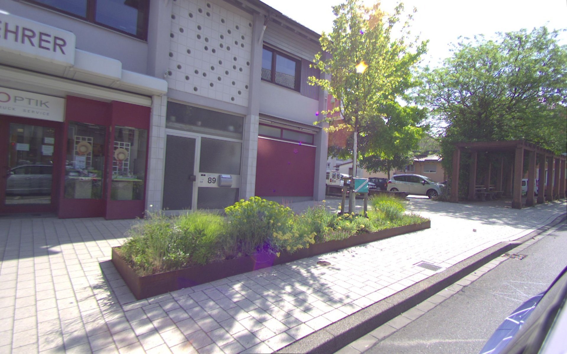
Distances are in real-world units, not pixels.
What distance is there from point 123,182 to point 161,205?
1.11 m

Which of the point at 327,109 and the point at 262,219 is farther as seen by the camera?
the point at 262,219

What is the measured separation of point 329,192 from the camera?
6487 mm

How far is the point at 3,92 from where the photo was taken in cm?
588

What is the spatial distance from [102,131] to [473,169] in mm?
17541

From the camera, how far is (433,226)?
7.57 m

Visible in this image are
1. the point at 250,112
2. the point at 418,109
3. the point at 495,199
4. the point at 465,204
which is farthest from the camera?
the point at 495,199

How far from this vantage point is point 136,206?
21.8ft

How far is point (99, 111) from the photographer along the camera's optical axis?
6290 mm

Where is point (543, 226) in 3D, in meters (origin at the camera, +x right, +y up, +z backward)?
(7.96, -1.53, -8.85)

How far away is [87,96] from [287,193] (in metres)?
6.67

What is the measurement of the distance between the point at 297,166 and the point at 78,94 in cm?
700

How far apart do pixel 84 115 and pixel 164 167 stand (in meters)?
1.96

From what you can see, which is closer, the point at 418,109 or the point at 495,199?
the point at 418,109

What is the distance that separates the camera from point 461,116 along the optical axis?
1758 cm

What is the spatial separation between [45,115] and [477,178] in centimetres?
1895

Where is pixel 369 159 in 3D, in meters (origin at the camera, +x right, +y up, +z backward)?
(10.11, 1.50, -32.99)

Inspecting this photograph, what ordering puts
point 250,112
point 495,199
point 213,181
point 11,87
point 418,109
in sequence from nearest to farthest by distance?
point 11,87
point 213,181
point 250,112
point 418,109
point 495,199

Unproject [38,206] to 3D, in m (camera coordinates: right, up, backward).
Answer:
(-4.92, -0.64, -5.97)

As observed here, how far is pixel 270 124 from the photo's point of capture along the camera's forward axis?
1025 cm

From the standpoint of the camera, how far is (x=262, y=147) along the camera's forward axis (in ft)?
32.4

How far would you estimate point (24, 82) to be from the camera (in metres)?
5.48

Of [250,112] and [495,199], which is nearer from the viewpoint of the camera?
[250,112]
